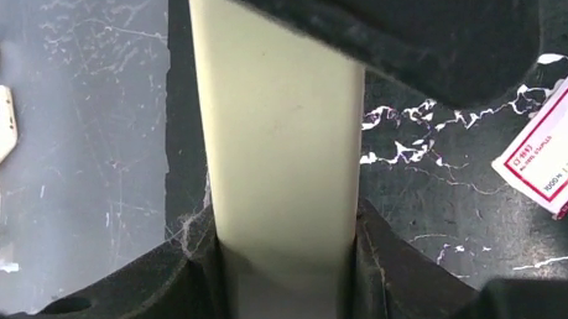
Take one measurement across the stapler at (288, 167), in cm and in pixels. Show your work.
Actual span ≈ 2.8 cm
Endpoints: (208, 176), (358, 161)
Apparent span = √((358 − 208)² + (176 − 161)²) = 151 px
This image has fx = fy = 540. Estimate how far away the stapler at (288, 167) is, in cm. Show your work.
Depth = focal length × actual span ÷ apparent span = 540 × 2.8 ÷ 151 = 10.0 cm
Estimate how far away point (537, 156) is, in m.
0.223
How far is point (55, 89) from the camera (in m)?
0.543
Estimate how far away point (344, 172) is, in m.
0.098
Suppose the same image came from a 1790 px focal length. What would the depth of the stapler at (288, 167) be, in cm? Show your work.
Depth = focal length × actual span ÷ apparent span = 1790 × 2.8 ÷ 151 = 33.2 cm
